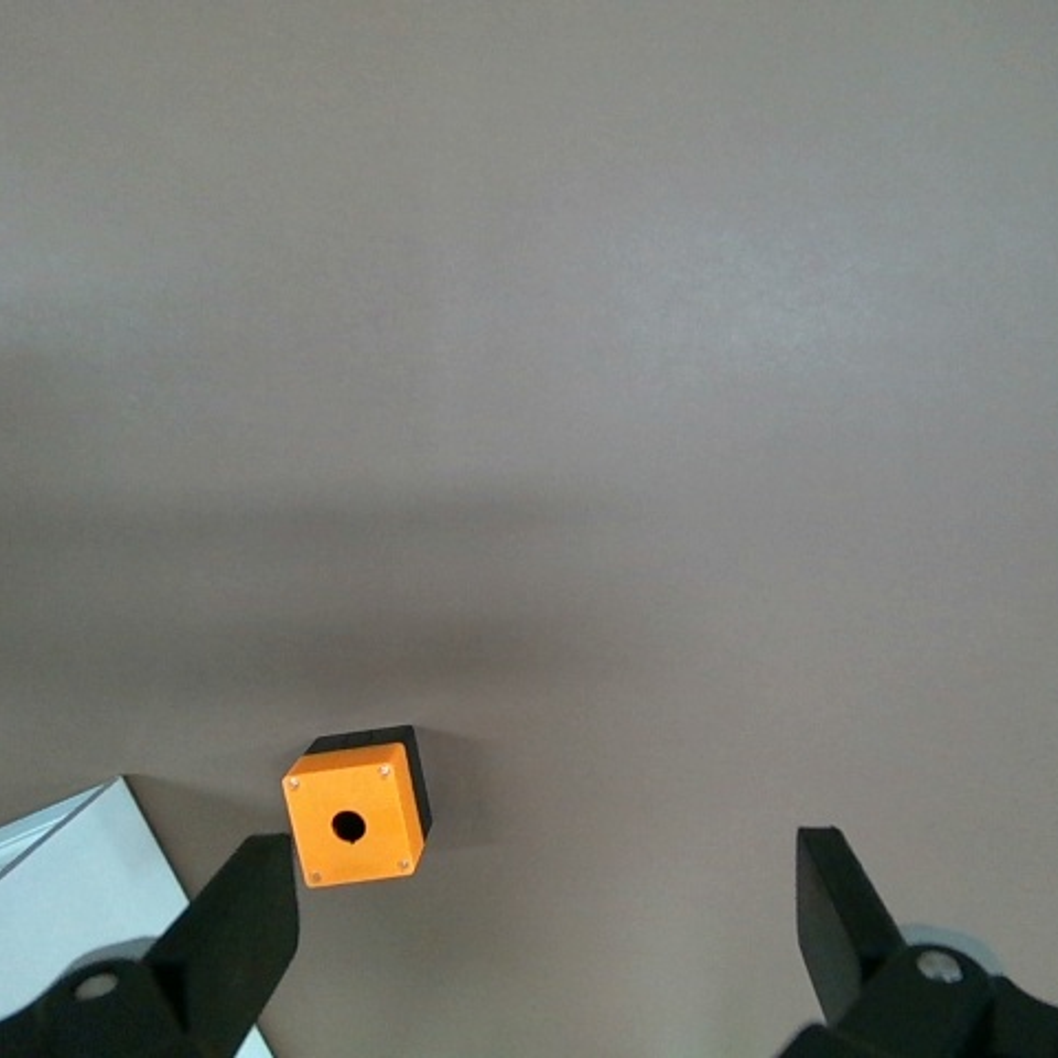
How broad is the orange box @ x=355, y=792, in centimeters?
8.6 centimeters
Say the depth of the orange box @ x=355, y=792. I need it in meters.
0.532 meters
